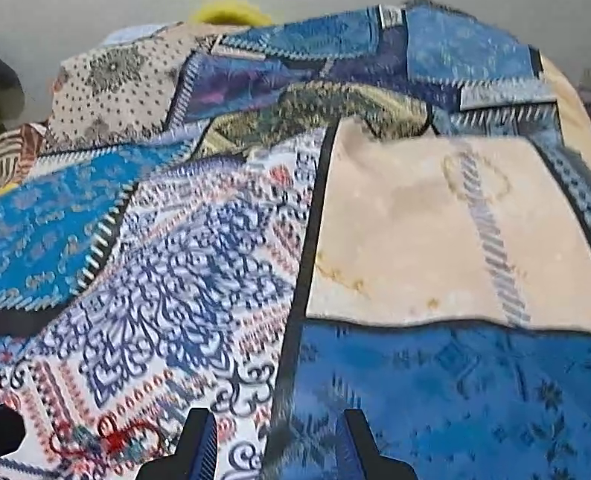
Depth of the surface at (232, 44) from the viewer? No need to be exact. Approximately 0.71 metres.
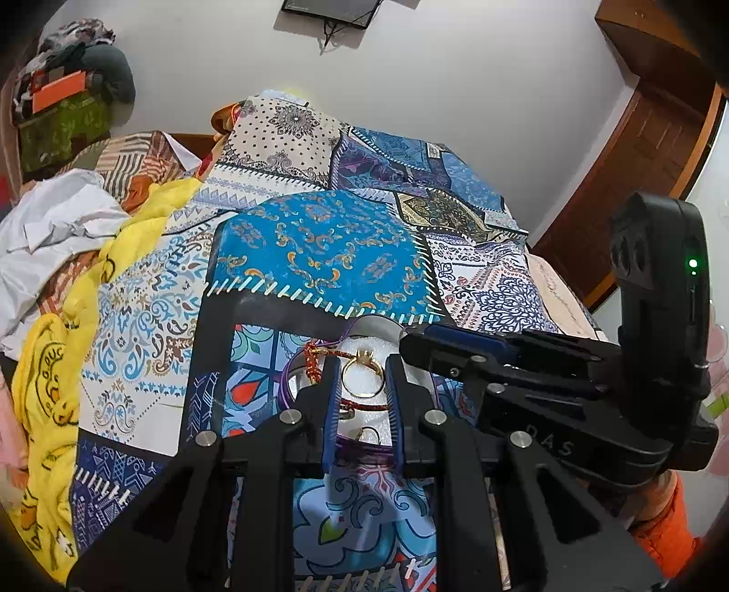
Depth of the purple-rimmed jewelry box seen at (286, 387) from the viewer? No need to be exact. Approximately 0.14 metres.
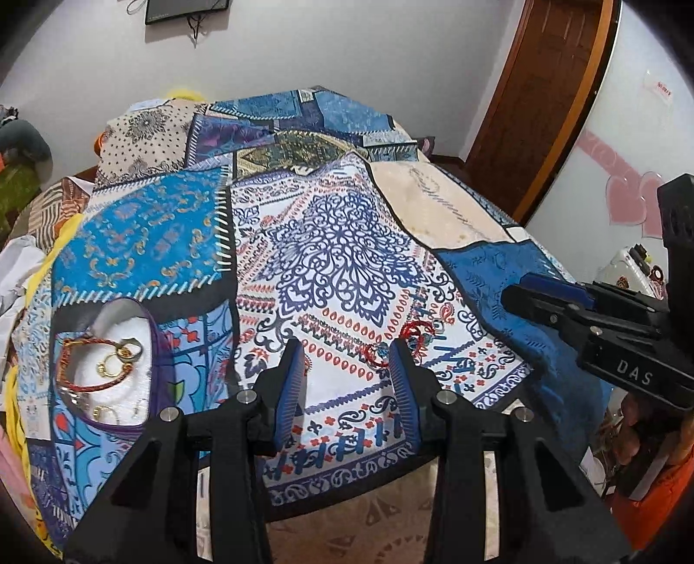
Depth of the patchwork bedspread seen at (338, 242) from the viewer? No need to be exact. Approximately 0.19 metres.
